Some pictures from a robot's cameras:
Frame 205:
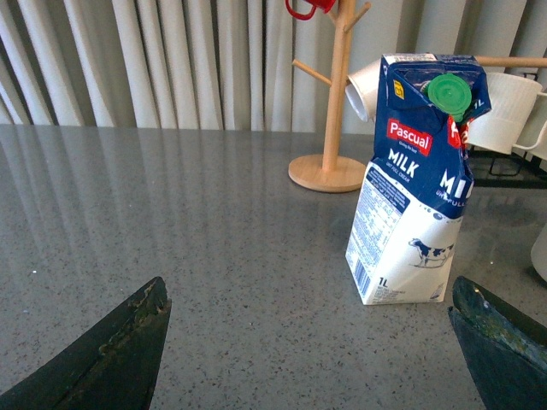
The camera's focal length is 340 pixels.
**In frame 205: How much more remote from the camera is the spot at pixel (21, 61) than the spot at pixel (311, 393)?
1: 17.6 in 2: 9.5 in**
1: 17.6 in

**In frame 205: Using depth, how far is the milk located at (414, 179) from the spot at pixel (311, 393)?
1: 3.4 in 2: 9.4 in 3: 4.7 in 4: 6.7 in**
4: 6.7 in

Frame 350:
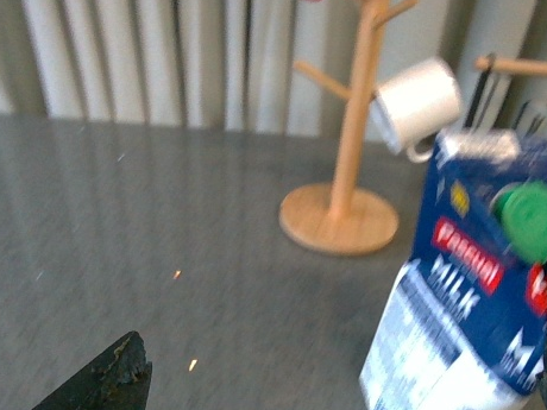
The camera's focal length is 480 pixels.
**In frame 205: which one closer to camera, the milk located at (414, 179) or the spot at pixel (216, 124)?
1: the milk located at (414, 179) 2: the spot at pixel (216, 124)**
1: the milk located at (414, 179)

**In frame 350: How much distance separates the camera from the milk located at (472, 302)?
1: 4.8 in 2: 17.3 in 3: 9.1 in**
3: 9.1 in

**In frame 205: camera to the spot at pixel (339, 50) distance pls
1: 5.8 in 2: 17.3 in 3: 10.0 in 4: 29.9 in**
2: 17.3 in

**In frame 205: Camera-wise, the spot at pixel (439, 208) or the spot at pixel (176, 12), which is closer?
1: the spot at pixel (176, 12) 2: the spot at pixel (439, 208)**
2: the spot at pixel (439, 208)

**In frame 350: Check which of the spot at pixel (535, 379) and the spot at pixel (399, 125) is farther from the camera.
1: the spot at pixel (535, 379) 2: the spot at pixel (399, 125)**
2: the spot at pixel (399, 125)

